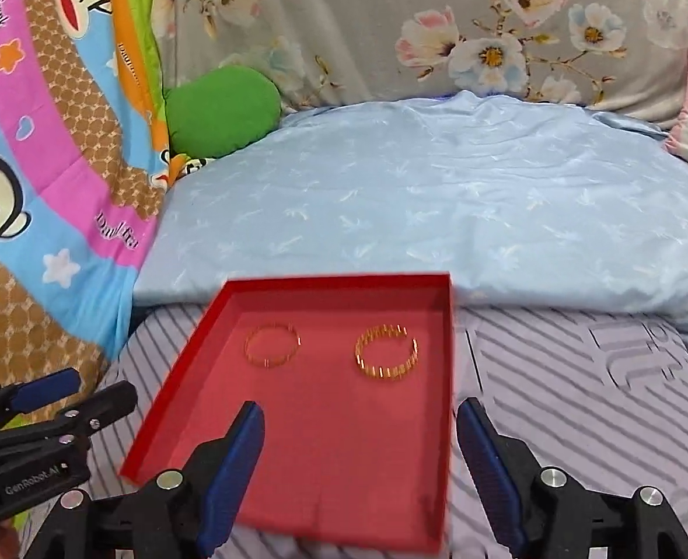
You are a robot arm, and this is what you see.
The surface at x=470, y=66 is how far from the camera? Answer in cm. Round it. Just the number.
83
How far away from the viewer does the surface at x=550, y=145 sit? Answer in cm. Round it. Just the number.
62
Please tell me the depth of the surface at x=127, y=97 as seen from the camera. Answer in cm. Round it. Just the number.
63
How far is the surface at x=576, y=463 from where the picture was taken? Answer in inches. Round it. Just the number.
8
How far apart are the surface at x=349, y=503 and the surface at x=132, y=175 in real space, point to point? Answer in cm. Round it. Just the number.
69
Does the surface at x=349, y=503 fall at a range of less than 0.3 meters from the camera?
Yes
